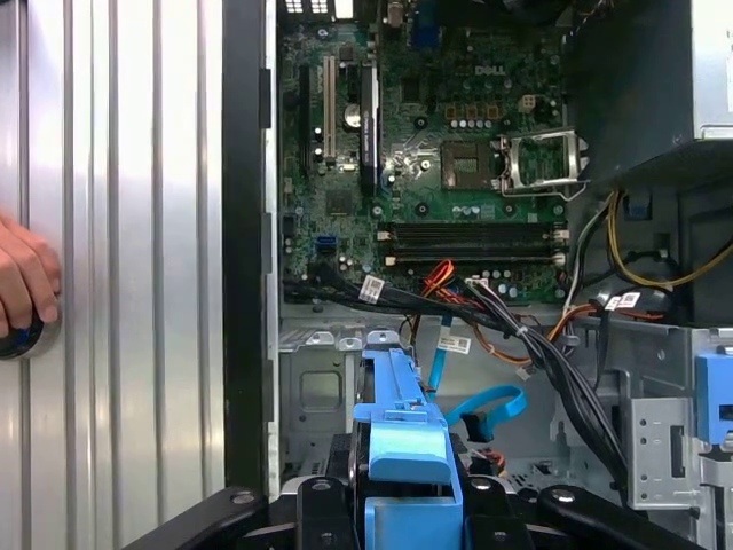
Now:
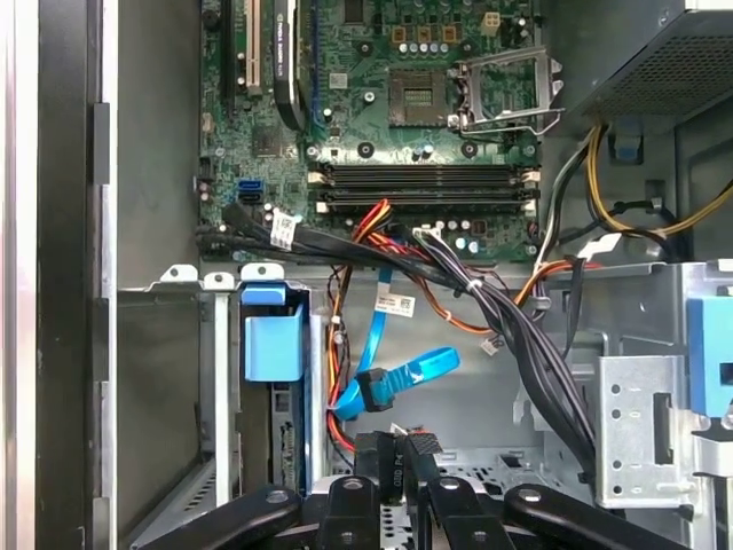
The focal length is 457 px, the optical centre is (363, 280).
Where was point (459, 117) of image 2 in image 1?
[501, 182]
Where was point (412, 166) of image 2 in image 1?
[462, 224]
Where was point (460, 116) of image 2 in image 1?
[502, 181]
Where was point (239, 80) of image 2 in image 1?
[317, 151]
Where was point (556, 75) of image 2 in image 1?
[583, 152]
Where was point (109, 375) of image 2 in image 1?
[274, 416]
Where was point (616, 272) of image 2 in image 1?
[639, 327]
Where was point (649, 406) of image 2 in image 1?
[668, 435]
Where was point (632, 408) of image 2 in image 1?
[655, 437]
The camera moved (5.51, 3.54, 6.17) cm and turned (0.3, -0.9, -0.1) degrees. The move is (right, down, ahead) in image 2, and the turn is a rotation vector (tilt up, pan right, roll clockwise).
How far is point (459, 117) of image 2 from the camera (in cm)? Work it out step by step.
In image 1: (501, 182)
Lens distortion: small
Without the rotation = (501, 182) rotated by (-0.3, 0.9, 0.1) degrees = (509, 184)
Shift in y = 184 - 117 = 67 px
Pixels from centre = 184 - 280 = -96 px
Depth = (focal length * move down - pixels from centre * move ahead) / shift = (457 * 3.54 - (-96) * 6.17) / 67 = (1617.78 - (-592.32)) / 67 = 2210.1 / 67 = 33.0 cm
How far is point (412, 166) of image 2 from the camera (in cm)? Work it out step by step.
In image 1: (462, 224)
Lens distortion: small
Without the rotation = (462, 224) rotated by (-0.3, 0.9, 0.1) degrees = (470, 226)
Shift in y = 226 - 166 = 60 px
Pixels from centre = 226 - 280 = -54 px
Depth = (focal length * move down - pixels from centre * move ahead) / shift = (457 * 3.54 - (-54) * 6.17) / 60 = (1617.78 - (-333.18)) / 60 = 1950.96 / 60 = 32.5 cm
